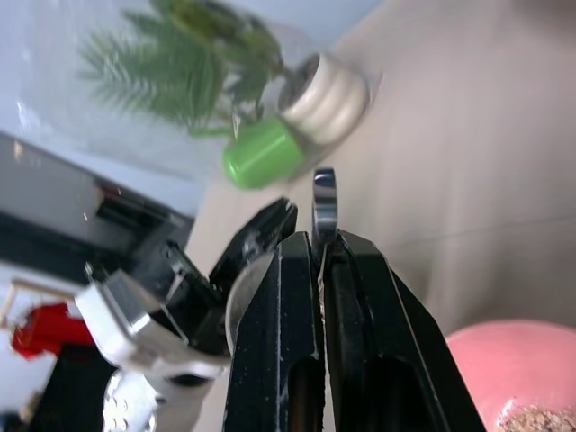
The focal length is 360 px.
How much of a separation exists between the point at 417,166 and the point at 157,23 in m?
0.264

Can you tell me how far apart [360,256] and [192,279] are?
0.151 meters

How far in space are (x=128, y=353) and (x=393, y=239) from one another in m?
0.227

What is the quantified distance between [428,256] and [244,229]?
0.148m

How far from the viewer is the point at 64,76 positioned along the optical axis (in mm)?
311

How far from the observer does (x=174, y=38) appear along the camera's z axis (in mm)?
318

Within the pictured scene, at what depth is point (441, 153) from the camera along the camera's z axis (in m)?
0.310

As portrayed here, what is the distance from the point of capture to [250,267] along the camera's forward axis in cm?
20.2

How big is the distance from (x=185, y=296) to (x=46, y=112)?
23.6cm

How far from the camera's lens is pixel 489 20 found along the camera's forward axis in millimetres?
330

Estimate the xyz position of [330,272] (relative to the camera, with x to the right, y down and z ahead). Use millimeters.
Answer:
(10, 12, 78)

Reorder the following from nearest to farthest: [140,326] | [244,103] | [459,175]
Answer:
[140,326]
[459,175]
[244,103]

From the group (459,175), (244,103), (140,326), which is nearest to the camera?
(140,326)

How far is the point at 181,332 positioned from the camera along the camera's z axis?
0.199m

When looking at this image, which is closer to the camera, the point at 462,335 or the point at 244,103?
the point at 462,335

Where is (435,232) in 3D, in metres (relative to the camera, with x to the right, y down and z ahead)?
(0.119, 0.013, 0.282)

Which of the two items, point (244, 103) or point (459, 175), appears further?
point (244, 103)

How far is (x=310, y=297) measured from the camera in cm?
6.5

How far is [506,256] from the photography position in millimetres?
230

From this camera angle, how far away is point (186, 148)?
43.4cm

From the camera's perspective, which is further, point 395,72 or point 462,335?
point 395,72

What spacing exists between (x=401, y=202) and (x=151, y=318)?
234mm

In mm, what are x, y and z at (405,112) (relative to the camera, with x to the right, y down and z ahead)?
(126, -109, 372)
